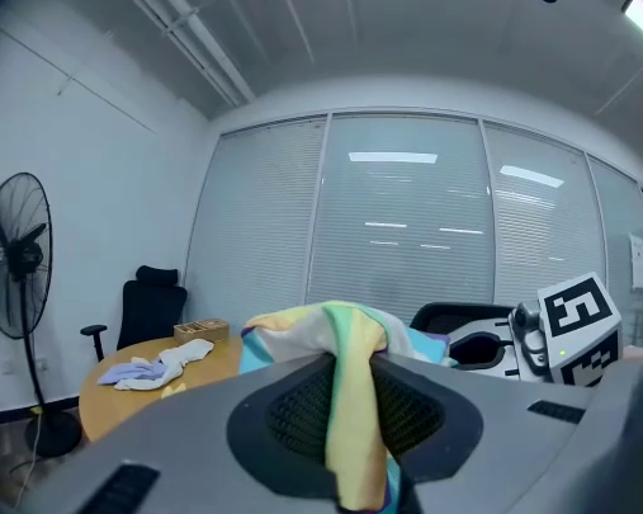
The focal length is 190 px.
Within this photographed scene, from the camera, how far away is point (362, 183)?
111.3cm

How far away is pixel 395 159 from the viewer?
3.528 ft

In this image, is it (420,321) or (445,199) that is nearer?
(420,321)

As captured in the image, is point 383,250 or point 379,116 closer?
point 383,250

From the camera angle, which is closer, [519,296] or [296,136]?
[519,296]

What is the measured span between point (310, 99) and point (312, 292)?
1.53 meters

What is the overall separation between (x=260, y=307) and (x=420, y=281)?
968 millimetres

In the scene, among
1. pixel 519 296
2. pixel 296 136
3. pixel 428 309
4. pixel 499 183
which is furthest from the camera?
pixel 296 136

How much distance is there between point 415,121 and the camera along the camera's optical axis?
1.07 meters

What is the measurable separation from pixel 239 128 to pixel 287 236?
46.83 inches

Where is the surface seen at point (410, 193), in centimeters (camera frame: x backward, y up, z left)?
(-101.8, 37.7, -51.4)

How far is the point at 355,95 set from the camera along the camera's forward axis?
1226 millimetres

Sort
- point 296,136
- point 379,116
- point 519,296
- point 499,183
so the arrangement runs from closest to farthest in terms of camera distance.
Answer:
point 519,296
point 499,183
point 379,116
point 296,136

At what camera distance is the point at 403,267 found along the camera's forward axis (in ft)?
3.19

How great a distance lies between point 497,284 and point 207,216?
2051 millimetres

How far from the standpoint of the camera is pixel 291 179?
1.26 meters

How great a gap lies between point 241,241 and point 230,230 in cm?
14.9

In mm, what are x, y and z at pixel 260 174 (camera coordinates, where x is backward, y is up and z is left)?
(-1347, 607, 458)

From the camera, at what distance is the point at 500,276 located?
31.19 inches

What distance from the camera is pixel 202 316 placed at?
4.351 feet

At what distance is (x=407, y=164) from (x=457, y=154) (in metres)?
0.35

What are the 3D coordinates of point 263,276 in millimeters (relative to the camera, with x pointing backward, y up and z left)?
(-1209, -120, 373)

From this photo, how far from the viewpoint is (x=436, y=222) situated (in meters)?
0.95
